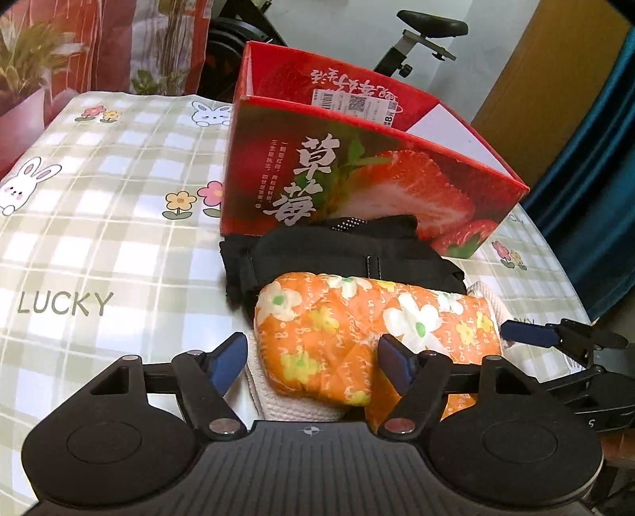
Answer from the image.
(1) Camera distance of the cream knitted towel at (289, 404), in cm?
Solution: 14.6 cm
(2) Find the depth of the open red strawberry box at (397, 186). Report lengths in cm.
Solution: 23.4 cm
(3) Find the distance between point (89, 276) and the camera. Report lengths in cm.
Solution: 18.7 cm
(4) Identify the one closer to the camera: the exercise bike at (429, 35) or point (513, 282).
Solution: Point (513, 282)
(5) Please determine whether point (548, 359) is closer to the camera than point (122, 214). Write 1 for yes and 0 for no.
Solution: 0
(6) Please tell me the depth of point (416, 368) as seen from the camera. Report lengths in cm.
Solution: 9.9 cm
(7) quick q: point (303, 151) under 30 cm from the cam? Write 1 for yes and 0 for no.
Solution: 1
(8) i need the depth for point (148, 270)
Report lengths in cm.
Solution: 21.0 cm
